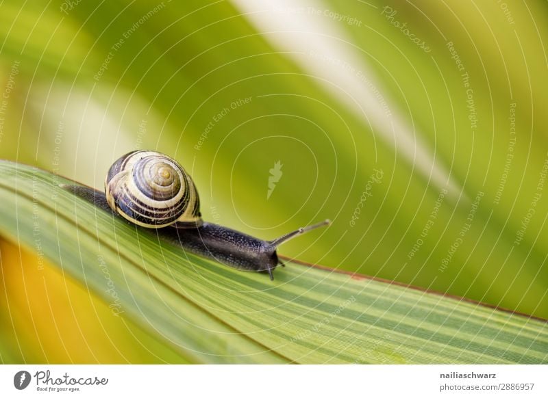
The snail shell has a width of 20 mm.
